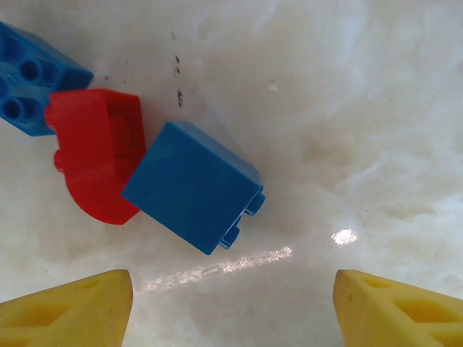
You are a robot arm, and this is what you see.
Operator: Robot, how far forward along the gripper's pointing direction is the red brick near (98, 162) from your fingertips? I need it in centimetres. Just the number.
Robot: 2.2
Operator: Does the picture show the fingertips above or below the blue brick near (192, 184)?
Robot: below
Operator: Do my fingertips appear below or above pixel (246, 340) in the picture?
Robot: above
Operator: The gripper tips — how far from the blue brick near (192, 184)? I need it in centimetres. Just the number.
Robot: 3.6
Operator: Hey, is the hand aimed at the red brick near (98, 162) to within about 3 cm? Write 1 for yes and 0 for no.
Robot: 0
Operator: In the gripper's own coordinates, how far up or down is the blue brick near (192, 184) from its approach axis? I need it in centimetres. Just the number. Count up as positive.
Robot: 2.8
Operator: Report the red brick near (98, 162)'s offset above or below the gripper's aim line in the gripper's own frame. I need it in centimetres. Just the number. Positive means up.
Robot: 3.4
